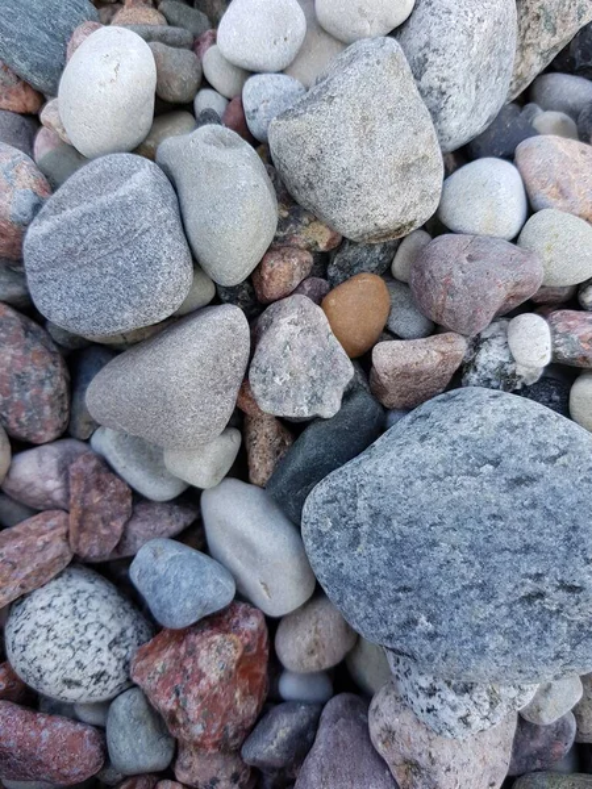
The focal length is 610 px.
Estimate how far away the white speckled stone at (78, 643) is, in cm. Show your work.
Opposite edges: (29, 594), (124, 689)
True size: about 6.6 cm
Size in pixels = sqrt((124 - 29)^2 + (689 - 594)^2) = 134 px
Depth = focal length * true size / size in pixels = 610 * 6.6 / 134 = 30.0 cm
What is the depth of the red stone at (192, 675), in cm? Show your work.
Opposite edges: (232, 603), (231, 750)
True size: about 7.1 cm
Size in pixels = sqrt((232 - 231)^2 + (750 - 603)^2) = 147 px
Depth = focal length * true size / size in pixels = 610 * 7.1 / 147 = 29.5 cm
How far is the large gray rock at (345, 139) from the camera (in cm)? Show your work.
Opposite edges: (344, 49), (419, 227)
True size: about 8.2 cm
Size in pixels = sqrt((419 - 344)^2 + (227 - 49)^2) = 193 px
Depth = focal length * true size / size in pixels = 610 * 8.2 / 193 = 25.9 cm
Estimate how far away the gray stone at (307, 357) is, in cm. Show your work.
Opposite edges: (299, 294), (299, 420)
True size: about 5.8 cm
Size in pixels = 420 - 294 = 126 px
Depth = focal length * true size / size in pixels = 610 * 5.8 / 126 = 28.1 cm
